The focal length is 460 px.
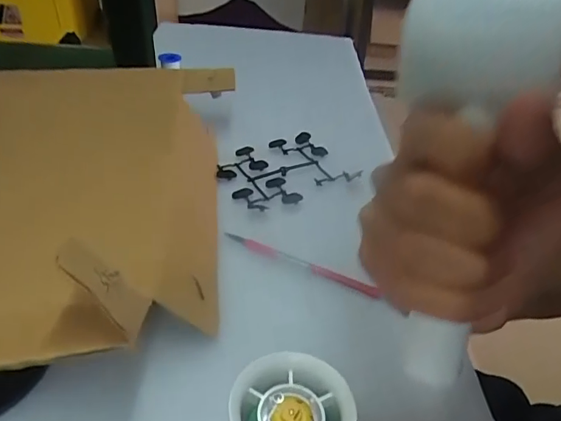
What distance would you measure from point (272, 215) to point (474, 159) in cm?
25.0

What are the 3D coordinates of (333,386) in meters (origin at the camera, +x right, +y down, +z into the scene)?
(0.025, 0.084, 0.219)

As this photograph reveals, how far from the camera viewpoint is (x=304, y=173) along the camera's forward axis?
1.459 feet

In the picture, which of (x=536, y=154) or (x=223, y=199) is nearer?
(x=536, y=154)

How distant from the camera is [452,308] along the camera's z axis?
165 millimetres

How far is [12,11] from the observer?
200.9cm

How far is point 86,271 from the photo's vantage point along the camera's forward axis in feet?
0.819

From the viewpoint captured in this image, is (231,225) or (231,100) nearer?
(231,225)

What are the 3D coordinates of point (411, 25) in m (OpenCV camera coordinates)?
(0.049, -0.069, 0.172)

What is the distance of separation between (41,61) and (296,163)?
744 mm

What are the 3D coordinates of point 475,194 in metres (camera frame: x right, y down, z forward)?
(0.066, -0.005, 0.156)

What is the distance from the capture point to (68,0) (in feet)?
5.865

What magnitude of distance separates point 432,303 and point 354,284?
0.575ft

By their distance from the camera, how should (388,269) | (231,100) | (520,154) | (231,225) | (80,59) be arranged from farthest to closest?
1. (80,59)
2. (231,100)
3. (231,225)
4. (388,269)
5. (520,154)

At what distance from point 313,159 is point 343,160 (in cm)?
17.6

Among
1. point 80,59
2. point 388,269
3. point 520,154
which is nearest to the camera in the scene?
point 520,154

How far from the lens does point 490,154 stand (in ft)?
0.515

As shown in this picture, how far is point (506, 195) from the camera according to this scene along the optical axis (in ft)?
0.517

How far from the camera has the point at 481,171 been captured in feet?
0.514

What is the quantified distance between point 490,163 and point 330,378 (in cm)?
12.5

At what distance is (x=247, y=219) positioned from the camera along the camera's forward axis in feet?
1.274

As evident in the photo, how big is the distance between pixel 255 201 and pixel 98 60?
602 millimetres

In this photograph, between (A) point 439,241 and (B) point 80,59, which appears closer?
(A) point 439,241
